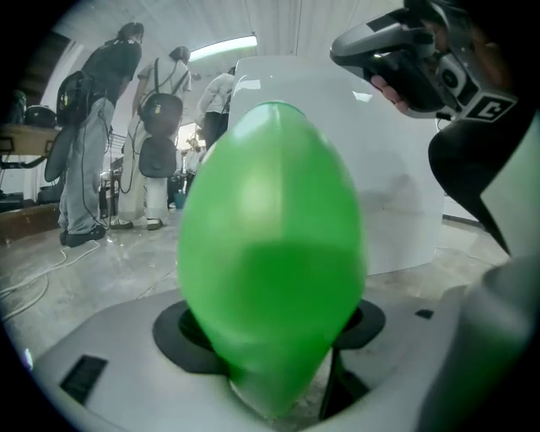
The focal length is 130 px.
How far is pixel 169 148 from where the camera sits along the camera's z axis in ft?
2.086

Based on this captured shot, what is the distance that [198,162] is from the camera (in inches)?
92.06

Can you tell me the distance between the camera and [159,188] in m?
0.657

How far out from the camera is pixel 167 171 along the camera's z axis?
0.658 m

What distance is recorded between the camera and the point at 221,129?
2.723 ft

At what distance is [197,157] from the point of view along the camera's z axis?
233.6 cm

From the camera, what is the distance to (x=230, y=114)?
230mm

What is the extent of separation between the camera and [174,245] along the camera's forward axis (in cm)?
46.4

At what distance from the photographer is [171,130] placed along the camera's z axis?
603 mm
